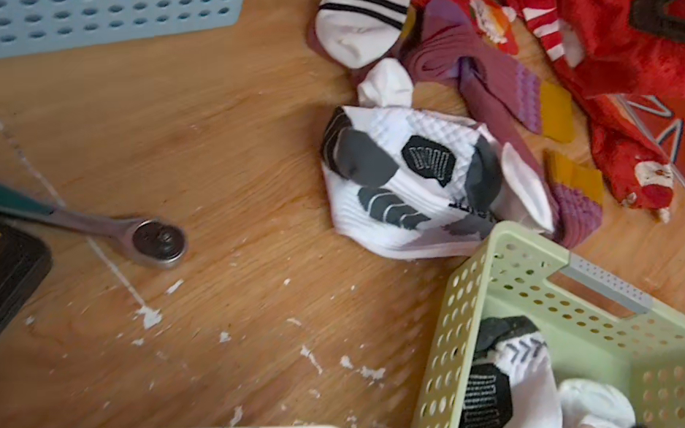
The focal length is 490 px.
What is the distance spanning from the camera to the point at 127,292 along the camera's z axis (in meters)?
0.33

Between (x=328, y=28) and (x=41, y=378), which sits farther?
(x=328, y=28)

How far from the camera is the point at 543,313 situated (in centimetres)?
38.8

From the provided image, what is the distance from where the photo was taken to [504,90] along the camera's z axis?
1.518 feet

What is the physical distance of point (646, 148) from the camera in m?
0.48

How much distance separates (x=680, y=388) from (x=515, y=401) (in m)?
0.16

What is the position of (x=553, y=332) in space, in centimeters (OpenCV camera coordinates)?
(18.0, 9.4, 39.4)

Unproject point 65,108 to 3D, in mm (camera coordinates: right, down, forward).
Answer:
(-175, -67, 363)

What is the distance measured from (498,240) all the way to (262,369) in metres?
0.17

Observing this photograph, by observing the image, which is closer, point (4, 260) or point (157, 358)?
point (4, 260)

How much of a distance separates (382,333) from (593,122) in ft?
1.13

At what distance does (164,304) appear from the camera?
1.093 ft

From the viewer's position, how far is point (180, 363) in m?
0.32

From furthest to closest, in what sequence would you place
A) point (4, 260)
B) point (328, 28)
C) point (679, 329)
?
point (328, 28) > point (679, 329) > point (4, 260)

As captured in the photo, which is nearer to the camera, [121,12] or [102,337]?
[102,337]

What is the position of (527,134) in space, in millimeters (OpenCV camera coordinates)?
(196, -78, 481)

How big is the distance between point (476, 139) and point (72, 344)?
0.29 m

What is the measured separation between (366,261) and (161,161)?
6.18 inches

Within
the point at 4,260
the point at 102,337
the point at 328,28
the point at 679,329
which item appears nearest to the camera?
the point at 4,260

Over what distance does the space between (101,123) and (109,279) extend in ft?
0.33

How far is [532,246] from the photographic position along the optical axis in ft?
1.07

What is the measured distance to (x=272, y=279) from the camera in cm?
35.6

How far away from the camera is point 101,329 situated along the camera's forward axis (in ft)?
1.05
